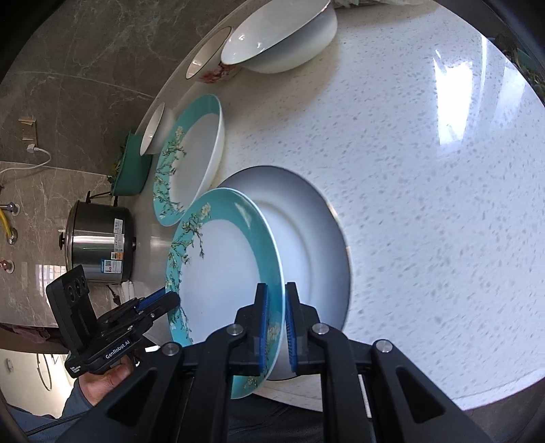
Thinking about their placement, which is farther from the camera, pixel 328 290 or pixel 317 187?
pixel 317 187

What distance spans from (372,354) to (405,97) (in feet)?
0.58

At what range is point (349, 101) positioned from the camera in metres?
0.15

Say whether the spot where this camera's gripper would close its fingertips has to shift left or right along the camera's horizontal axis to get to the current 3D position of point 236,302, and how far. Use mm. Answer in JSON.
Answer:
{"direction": "left", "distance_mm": 34}

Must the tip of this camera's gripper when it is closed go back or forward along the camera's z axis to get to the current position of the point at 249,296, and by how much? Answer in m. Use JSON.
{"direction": "forward", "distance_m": 0.036}

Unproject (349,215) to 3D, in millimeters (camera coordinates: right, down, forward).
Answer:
(56, -15, 148)

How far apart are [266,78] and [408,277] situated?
26.7 centimetres

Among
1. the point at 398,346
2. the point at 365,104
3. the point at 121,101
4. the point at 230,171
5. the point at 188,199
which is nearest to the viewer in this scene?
the point at 398,346

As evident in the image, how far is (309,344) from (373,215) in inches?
4.03

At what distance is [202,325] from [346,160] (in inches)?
8.62

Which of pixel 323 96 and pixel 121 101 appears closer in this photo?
pixel 323 96

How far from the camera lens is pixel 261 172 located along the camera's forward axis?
18.0cm

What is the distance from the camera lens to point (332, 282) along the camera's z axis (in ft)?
0.46

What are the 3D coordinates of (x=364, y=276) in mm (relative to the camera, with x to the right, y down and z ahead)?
(65, 29, 138)

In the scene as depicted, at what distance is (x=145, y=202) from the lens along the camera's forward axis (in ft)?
1.48

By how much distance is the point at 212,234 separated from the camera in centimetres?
20.5

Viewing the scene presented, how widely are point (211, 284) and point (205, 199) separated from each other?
0.285 ft

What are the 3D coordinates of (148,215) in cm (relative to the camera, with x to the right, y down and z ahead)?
(-29.8, -4.7, 42.6)

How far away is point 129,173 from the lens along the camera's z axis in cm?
40.9

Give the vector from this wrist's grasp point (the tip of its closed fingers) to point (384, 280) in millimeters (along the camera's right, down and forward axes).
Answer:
(76, -5, -1)

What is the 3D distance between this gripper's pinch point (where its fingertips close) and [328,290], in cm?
4.0

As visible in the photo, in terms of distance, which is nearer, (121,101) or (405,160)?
(405,160)

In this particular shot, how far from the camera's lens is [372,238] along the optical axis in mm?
136

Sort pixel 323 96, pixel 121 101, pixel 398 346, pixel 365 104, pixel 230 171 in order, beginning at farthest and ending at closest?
pixel 121 101
pixel 230 171
pixel 323 96
pixel 365 104
pixel 398 346

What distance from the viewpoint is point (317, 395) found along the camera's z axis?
14.6 cm

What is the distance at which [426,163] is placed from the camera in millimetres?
110
